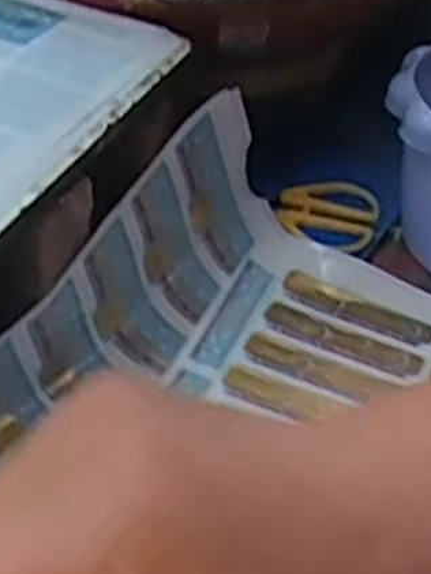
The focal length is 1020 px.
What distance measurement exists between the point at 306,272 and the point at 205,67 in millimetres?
133

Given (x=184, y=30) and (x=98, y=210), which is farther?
(x=184, y=30)

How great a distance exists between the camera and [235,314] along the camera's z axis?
1.900 feet

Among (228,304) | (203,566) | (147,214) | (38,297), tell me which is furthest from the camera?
(228,304)

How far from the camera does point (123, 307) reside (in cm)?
53.4

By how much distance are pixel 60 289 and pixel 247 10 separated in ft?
0.624

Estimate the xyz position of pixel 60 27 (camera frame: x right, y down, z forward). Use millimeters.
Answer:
(-81, -136, 544)

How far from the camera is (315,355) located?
0.564 meters

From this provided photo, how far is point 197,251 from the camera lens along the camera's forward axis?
575 millimetres

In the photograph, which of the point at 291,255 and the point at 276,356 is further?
the point at 291,255

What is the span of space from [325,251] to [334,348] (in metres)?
0.075

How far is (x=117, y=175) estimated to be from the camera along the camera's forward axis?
502 mm

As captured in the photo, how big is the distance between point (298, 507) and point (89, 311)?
12.53 inches

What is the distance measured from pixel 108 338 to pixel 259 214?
0.133m

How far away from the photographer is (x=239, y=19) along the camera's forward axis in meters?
0.563

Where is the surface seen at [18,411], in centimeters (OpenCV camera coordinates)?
(-9.6, 6.0, 50.0)

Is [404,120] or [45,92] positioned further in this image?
[404,120]

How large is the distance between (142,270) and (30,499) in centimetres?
34.6

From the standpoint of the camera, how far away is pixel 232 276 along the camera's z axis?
0.597 meters

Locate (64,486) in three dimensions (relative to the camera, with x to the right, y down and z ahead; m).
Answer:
(-0.028, 0.038, 0.193)

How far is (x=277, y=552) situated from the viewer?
20.6 centimetres

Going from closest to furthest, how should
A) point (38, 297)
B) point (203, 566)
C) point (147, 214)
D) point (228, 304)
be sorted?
point (203, 566) → point (38, 297) → point (147, 214) → point (228, 304)

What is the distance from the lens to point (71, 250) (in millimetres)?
474
